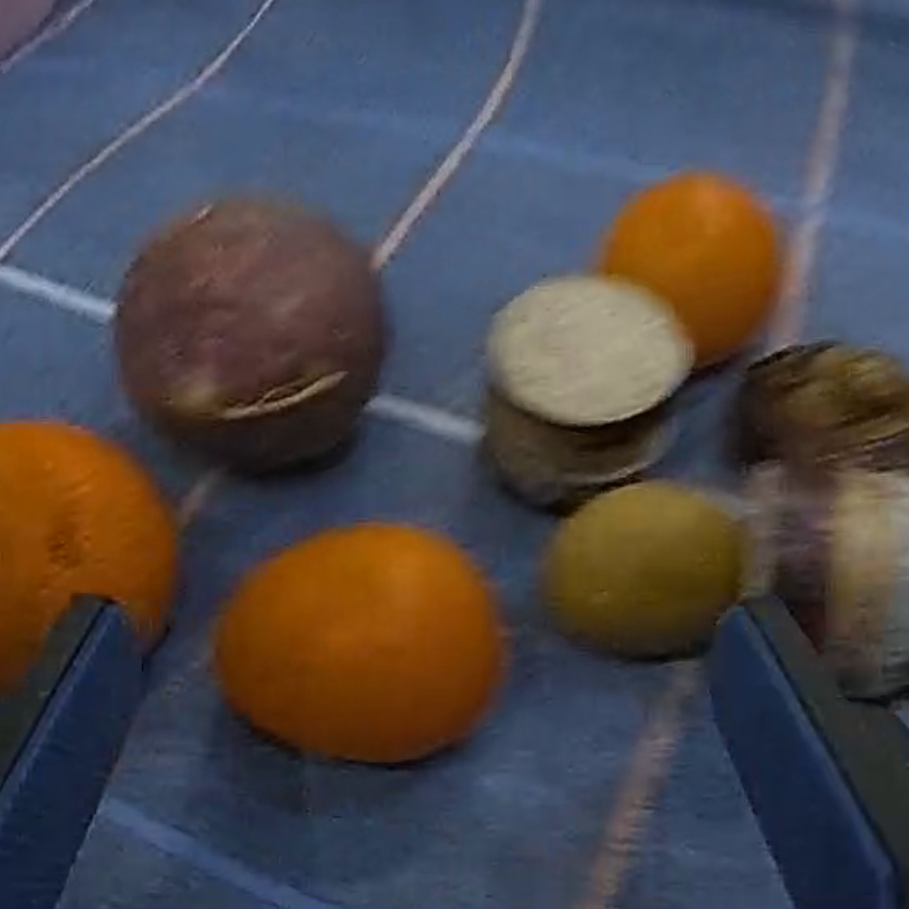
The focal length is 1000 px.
Find the depth of the dark round fruit seen at (248, 308). No need to be exact. Tell me briefly.
16cm, roughly.
Let's figure out how wide the dark round fruit seen at (248, 308) is. No need to be exact. Answer in a sentence.
I'd put it at 5cm.
